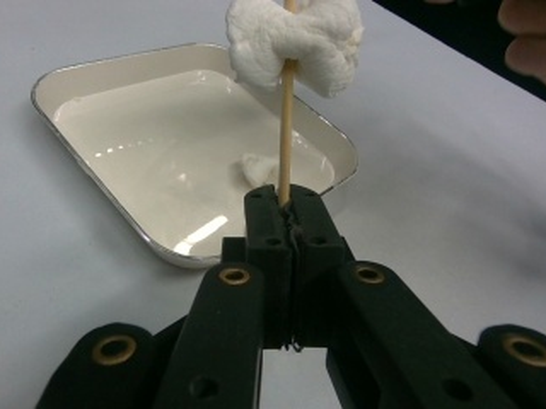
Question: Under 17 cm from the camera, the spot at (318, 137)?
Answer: no

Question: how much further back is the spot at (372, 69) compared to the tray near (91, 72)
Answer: about 16 cm

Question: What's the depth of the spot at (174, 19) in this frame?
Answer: about 32 cm

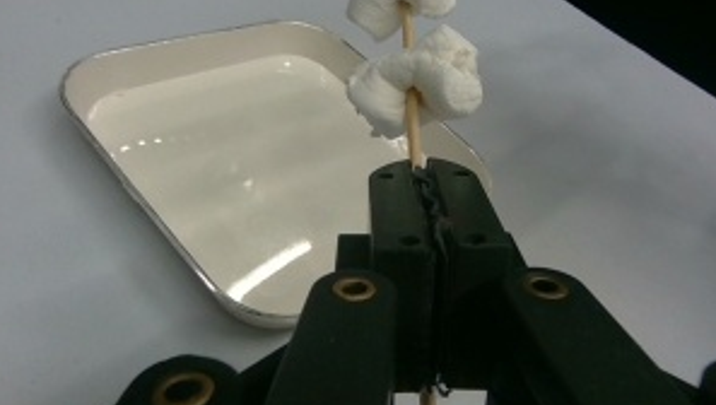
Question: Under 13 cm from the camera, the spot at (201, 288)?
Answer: no

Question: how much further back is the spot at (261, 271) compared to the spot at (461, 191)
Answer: about 10 cm

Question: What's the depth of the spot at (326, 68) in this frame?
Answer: about 29 cm

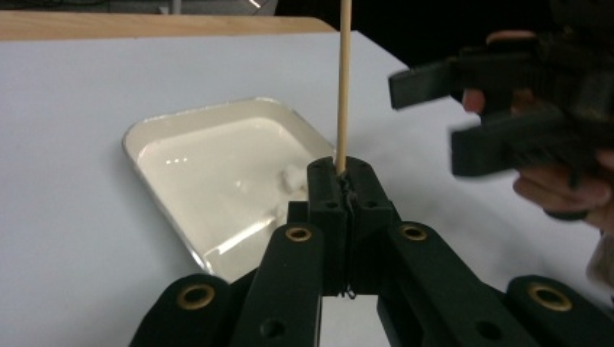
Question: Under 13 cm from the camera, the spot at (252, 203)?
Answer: no

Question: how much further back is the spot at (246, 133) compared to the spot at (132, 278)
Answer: about 11 cm

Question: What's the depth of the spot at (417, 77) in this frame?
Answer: about 21 cm

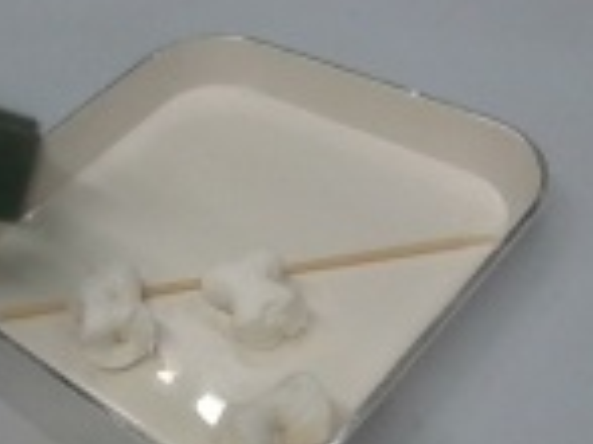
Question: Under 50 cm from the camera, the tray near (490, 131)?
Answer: yes

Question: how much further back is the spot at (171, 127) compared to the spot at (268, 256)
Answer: about 6 cm

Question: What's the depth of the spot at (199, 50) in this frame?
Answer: about 33 cm

